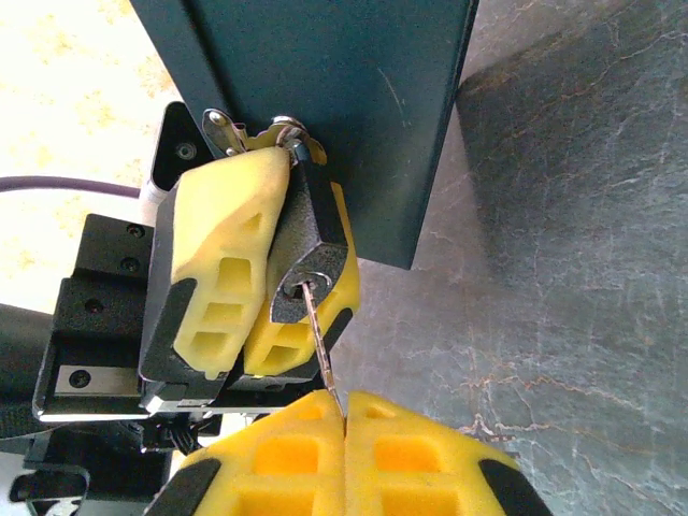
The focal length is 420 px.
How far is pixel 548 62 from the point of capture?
176mm

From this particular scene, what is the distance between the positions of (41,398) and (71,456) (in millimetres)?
72

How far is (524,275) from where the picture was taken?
0.541 ft

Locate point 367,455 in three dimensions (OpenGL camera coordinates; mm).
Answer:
(3, -32, -66)

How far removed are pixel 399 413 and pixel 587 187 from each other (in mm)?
113

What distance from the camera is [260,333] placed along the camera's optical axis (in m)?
0.116

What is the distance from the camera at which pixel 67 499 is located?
0.170 meters

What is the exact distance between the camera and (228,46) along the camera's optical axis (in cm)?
9.6

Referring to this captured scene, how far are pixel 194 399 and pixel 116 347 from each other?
32mm

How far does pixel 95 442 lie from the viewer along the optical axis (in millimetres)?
175

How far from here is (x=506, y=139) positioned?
192 millimetres

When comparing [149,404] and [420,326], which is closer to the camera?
[149,404]

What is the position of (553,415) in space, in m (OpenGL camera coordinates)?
(0.069, -0.054, -0.140)

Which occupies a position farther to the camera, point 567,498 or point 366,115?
point 567,498

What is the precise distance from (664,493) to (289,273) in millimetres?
109

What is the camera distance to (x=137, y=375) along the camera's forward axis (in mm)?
133

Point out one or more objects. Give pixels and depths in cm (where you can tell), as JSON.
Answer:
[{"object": "key", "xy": [319, 344]}, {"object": "padlock", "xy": [313, 253], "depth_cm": 9.1}, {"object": "spare keys", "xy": [327, 364]}]

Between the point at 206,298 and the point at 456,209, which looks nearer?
the point at 206,298
